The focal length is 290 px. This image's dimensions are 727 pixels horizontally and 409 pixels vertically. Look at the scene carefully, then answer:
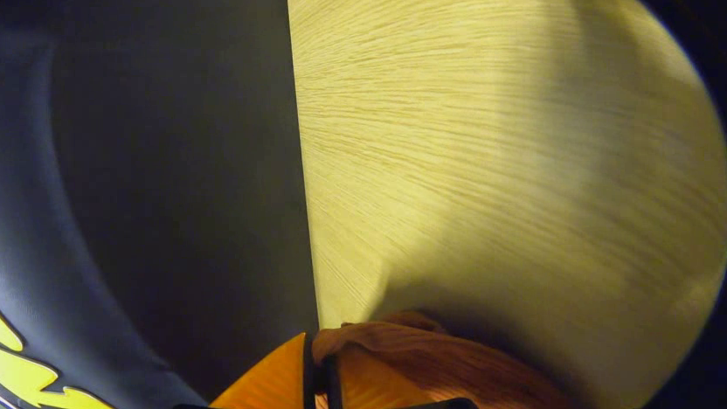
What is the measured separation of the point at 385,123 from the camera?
16.4cm

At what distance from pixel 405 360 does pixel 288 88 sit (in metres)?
0.257

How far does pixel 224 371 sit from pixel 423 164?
33.8 centimetres

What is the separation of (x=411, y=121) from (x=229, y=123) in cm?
15.2

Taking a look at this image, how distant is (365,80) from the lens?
165 mm

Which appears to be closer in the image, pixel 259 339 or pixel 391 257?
pixel 391 257

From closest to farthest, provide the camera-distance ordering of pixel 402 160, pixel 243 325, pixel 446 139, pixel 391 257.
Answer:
pixel 446 139, pixel 402 160, pixel 391 257, pixel 243 325

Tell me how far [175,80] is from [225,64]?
0.045 metres

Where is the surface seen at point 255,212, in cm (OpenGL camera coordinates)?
(-10.0, -0.8, -24.7)

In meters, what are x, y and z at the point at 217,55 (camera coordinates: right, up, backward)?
(-0.112, 0.142, -0.178)

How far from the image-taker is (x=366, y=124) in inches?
7.03

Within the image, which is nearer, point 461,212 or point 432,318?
point 461,212

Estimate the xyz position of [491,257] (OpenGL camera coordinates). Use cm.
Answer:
(6.3, -2.8, -12.4)

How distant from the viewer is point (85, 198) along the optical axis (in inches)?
5.07

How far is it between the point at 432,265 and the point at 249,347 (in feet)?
0.854

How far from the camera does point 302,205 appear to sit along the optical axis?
28.8 cm

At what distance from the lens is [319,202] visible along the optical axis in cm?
27.0

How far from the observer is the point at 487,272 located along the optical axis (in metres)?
0.127

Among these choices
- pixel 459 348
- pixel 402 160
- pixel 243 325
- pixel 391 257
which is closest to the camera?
pixel 459 348

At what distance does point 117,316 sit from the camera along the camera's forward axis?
0.155 m

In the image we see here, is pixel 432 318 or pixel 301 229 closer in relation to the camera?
pixel 432 318

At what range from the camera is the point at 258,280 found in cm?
26.8

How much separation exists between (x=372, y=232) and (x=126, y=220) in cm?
19.2
